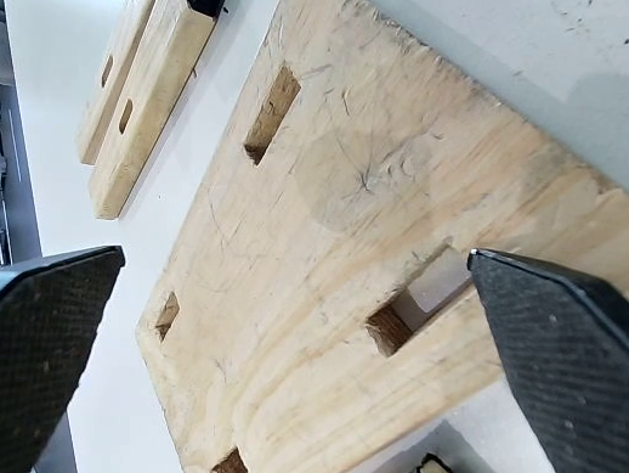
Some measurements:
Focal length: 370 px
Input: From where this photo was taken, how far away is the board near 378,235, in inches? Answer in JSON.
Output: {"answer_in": 4.4}
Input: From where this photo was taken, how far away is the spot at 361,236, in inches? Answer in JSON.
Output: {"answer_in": 4.6}
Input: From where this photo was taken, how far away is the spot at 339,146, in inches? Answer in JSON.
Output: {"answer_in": 4.8}
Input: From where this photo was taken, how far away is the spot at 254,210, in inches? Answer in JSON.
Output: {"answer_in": 5.9}
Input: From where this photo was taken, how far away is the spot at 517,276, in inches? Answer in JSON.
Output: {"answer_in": 2.9}
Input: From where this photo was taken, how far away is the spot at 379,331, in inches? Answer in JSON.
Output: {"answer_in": 4.5}
